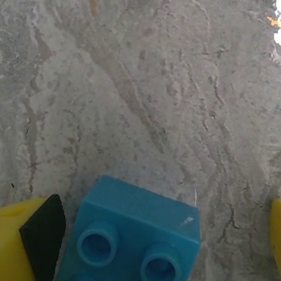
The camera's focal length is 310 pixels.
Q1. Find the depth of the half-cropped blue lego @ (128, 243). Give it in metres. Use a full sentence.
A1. In camera coordinates, the half-cropped blue lego @ (128, 243) has a depth of 0.076m.

